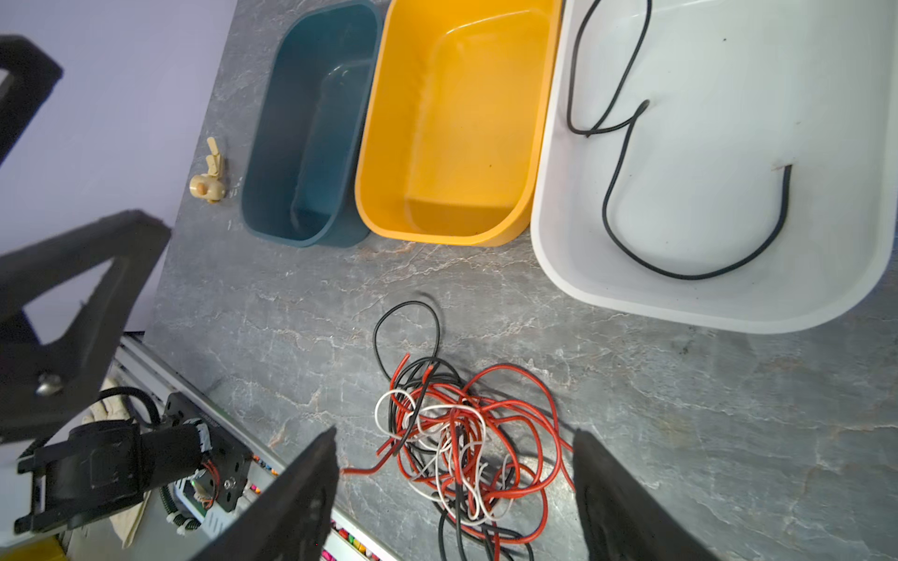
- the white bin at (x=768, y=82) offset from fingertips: 22.1 centimetres right, then 9.8 centimetres up, then 18.5 centimetres forward.
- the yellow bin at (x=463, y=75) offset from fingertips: 1.4 centimetres right, then 11.0 centimetres up, then 31.6 centimetres forward.
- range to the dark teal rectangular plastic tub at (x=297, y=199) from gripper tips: 39.9 centimetres.
